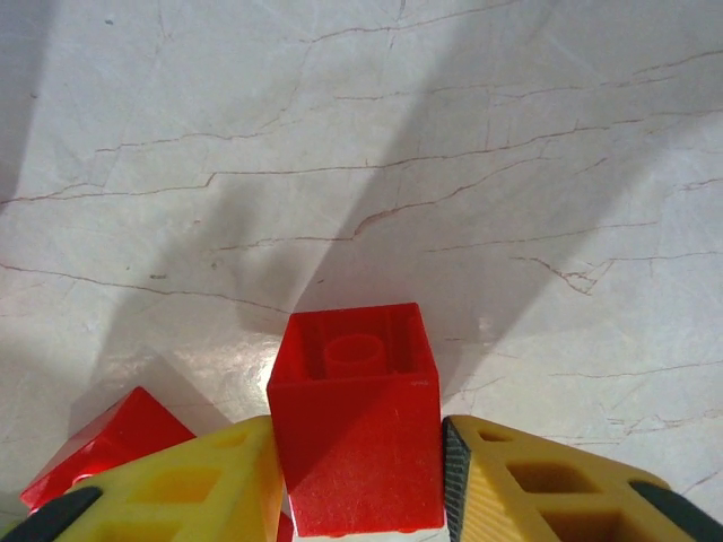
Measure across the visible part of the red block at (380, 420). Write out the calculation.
Real size ≈ 3.1 cm
Edge pixels: (274, 429), (440, 415)
Size in pixels = sqrt((440 - 274)^2 + (429 - 415)^2) = 167 px
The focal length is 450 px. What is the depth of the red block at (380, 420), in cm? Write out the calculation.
Depth = focal length * real size / size in pixels = 450 * 3.1 / 167 = 8.4 cm
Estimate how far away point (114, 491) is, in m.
0.062
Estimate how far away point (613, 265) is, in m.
0.105
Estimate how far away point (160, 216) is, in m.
0.102
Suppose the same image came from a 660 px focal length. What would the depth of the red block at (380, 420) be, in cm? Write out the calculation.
Depth = focal length * real size / size in pixels = 660 * 3.1 / 167 = 12.3 cm
